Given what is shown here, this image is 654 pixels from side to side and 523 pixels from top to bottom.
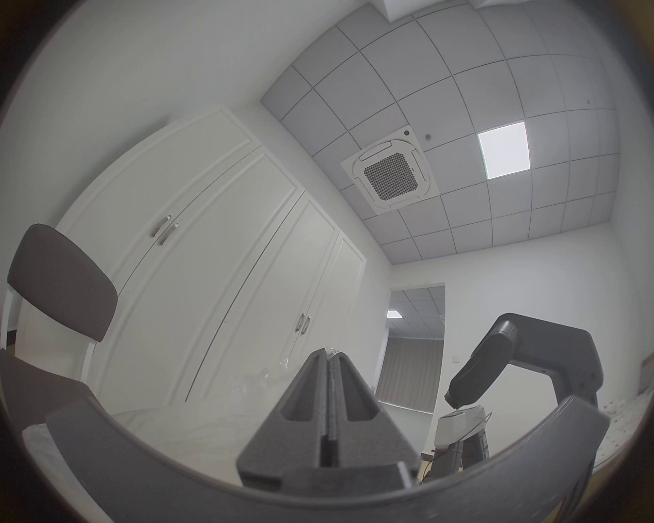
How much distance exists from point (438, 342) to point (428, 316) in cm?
215.2

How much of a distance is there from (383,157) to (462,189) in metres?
1.035

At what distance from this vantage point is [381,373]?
5.981 m

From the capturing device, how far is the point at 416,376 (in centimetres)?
526.5

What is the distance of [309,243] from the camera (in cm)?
107.8

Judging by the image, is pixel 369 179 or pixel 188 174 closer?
pixel 188 174

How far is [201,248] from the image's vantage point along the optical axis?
0.631 metres

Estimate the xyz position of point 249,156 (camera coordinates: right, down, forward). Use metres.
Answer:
(-0.428, -0.591, 0.842)

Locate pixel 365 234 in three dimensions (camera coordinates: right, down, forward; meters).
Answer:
(0.617, -0.453, 2.753)

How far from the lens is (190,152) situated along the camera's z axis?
608 millimetres

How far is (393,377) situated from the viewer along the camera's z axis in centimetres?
566.0

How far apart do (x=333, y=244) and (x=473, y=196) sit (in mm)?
1911

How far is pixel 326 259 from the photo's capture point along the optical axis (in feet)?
3.825

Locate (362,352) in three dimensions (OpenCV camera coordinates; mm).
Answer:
(485, 1238, 2236)

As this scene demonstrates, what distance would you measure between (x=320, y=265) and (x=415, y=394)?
6.687 m

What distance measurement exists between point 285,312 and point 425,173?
79.58 inches

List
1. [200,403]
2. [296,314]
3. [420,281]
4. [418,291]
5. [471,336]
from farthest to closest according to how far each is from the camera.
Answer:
[418,291], [420,281], [471,336], [296,314], [200,403]

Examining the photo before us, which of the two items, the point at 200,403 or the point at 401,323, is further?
the point at 401,323

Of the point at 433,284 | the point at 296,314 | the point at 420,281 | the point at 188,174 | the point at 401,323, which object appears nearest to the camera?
the point at 188,174

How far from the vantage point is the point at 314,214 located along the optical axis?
114.7cm

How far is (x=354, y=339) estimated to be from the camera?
2.147m

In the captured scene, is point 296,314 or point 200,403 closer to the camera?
point 200,403

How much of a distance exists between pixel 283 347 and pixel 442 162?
88.20 inches
